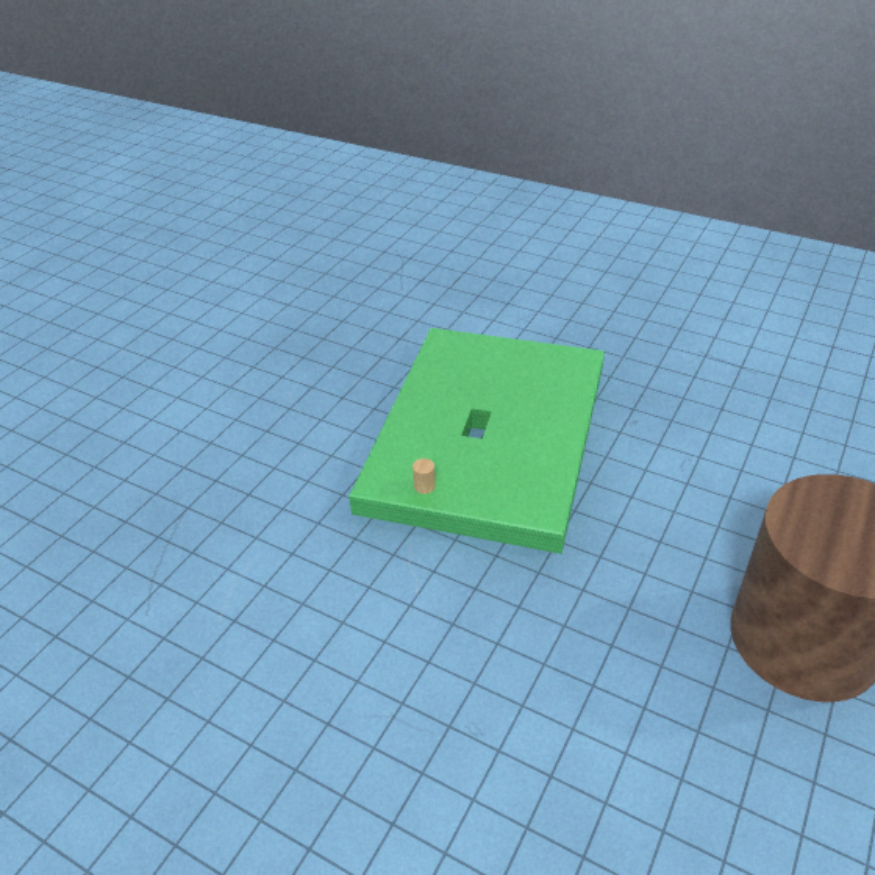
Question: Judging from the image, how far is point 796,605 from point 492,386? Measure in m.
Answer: Roughly 0.128m.

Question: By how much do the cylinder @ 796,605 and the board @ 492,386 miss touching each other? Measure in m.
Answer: Roughly 0.048m.

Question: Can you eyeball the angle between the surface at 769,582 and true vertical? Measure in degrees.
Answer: Roughly 0°.

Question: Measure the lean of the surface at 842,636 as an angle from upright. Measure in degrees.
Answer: Roughly 0°.

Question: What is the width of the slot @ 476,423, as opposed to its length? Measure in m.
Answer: Roughly 0.007m.

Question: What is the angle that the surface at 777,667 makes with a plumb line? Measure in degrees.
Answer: Roughly 0°.

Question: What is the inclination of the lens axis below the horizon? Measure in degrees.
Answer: Roughly 42°.

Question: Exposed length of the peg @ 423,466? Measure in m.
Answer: Roughly 0.008m.

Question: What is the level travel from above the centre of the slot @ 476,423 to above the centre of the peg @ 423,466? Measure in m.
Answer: Roughly 0.033m.

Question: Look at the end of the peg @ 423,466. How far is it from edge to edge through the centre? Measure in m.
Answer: Roughly 0.006m.

